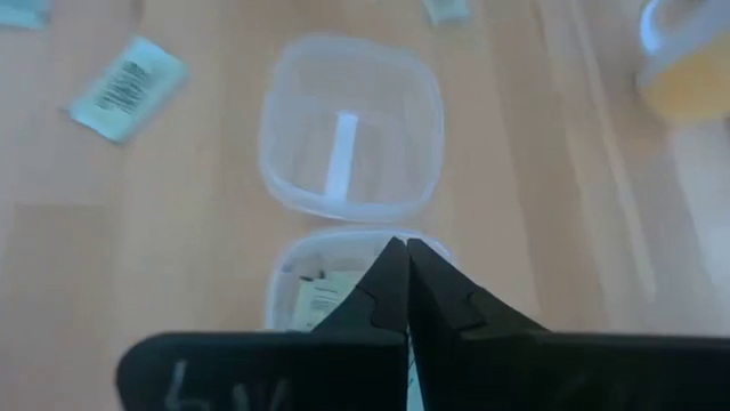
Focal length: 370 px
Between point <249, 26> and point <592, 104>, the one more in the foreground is point <249, 26>.
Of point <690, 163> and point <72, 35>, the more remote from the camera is point <690, 163>.
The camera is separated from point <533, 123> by 0.271 metres.
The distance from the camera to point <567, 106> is 0.283 metres.
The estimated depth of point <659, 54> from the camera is 0.269 metres.
